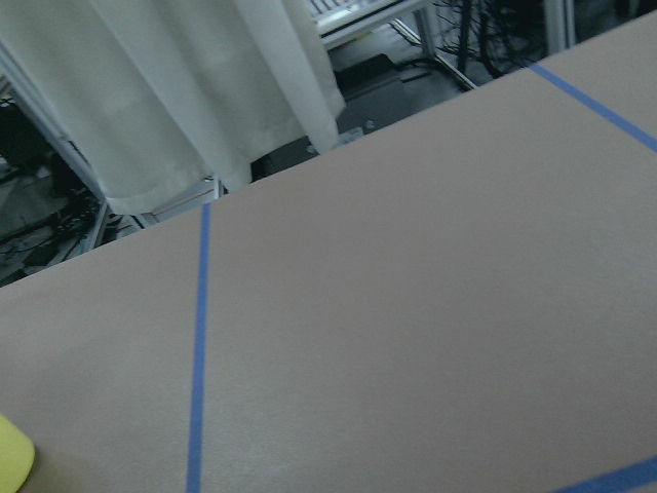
need distance the spot at 68,127 to the spot at 457,364
Give it in cm.

The distance is about 104.4 cm.

need distance the spot at 324,177 to the spot at 90,409
Give it in cm.

The distance is about 31.0 cm.

need distance the spot at 372,169 to the spot at 122,432
Give it in cm.

The distance is about 32.6 cm.

What depth would a depth sensor at the camera report for the spot at 457,364? Give it in cm.

Maybe 30.2 cm.

What distance separates the spot at 90,409 from the camera? Give it in cm.

The spot at 90,409 sits about 39.3 cm away.

